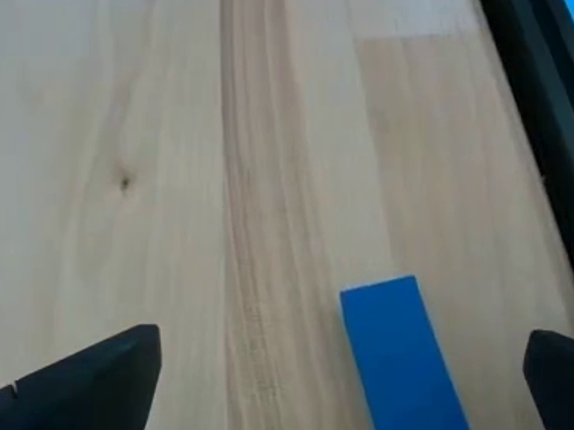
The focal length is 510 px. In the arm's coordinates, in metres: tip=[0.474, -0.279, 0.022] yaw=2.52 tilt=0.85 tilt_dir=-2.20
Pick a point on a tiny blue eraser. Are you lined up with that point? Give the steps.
Tiny blue eraser: at (409, 387)
Spot straight below the gripper: (337, 381)
Error right in the image ~ 0.017 m
Error up in the image ~ -0.003 m
Image right, in the arm's axes = (cos(yaw), sin(yaw)) = (cos(2.52), sin(2.52)) = (-0.813, 0.582)
Image up, in the arm's axes = (-sin(yaw), cos(yaw)) = (-0.582, -0.813)
Move = error right * image right + error up * image up = 0.017 * (-0.813, 0.582) + (-0.003) * (-0.582, -0.813) = (-0.012, 0.012) m
Goal = tip + move = (0.474, -0.279) + (-0.012, 0.012) = (0.462, -0.267) m
Distance to move = sqrt((-0.012)**2 + 0.012**2) = 0.017 m
Lined up (within 0.02 m)? 0.017 < 0.02, so yes
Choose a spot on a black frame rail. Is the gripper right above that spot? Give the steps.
Black frame rail: at (573, 153)
Spot straight below the gripper: (337, 381)
Error right in the image ~ 0.073 m
Error up in the image ~ 0.067 m
Image right, in the arm's axes = (cos(yaw), sin(yaw)) = (cos(2.52), sin(2.52)) = (-0.813, 0.582)
Image up, in the arm's axes = (-sin(yaw), cos(yaw)) = (-0.582, -0.813)
Move = error right * image right + error up * image up = 0.073 * (-0.813, 0.582) + 0.067 * (-0.582, -0.813) = (-0.098, -0.012) m
Goal = tip + move = (0.474, -0.279) + (-0.098, -0.012) = (0.376, -0.291) m
Distance to move = sqrt((-0.098)**2 + (-0.012)**2) = 0.099 m
Lined up (within 0.02 m)? 0.099 >= 0.02, so no
